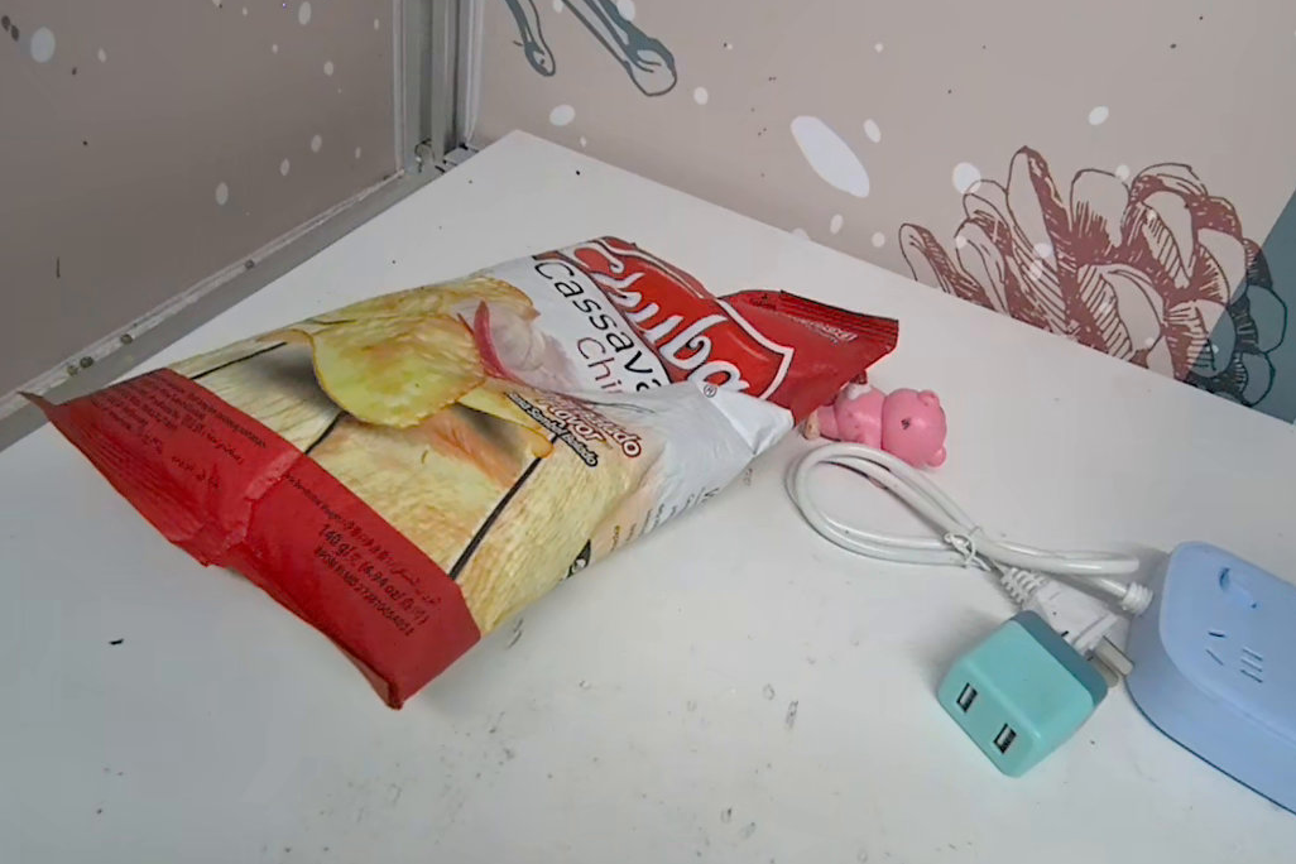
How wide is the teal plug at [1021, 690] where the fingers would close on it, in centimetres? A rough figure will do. 5cm
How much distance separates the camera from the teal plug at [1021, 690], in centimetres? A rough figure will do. 30cm
